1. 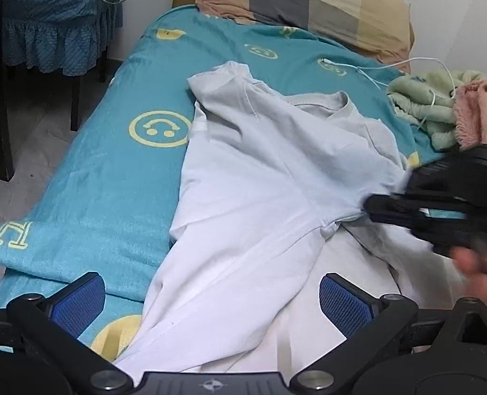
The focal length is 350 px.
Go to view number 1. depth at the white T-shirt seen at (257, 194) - 31.4cm
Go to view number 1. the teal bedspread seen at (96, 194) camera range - 29.5cm
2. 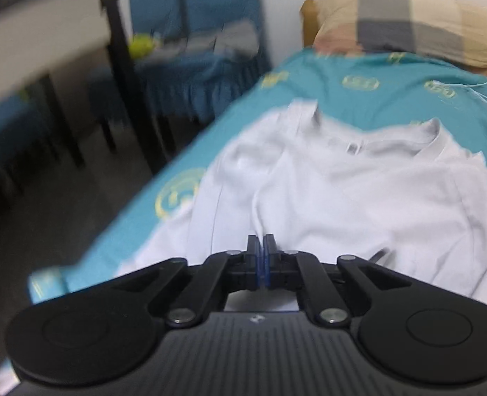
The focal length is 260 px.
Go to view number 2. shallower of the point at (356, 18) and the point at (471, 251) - the point at (471, 251)
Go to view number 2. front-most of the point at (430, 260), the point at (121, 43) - the point at (430, 260)
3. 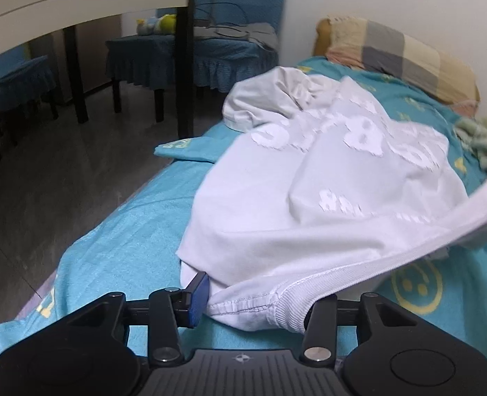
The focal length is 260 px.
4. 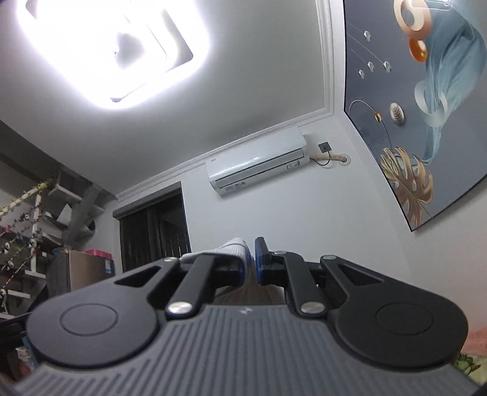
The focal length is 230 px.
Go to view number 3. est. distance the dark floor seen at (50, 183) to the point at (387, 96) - 123.2cm
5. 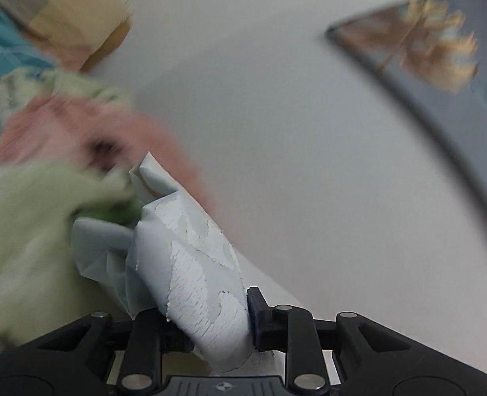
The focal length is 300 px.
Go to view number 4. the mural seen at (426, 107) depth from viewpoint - 64.4cm
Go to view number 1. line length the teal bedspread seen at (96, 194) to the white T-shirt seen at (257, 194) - 14.3cm
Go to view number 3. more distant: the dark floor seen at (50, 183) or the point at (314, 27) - the point at (314, 27)
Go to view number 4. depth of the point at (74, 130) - 126.2cm
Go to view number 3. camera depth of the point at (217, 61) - 95.5cm
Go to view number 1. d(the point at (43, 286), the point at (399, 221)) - 28.3cm
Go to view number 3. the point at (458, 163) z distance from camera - 41.1cm
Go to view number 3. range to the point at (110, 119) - 121.0cm
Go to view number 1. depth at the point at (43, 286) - 21.7cm
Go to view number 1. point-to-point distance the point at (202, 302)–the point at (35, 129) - 96.2cm
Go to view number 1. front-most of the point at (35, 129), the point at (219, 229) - the point at (219, 229)
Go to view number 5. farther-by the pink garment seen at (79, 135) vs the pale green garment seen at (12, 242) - 17.4cm
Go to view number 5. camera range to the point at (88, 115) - 40.2cm
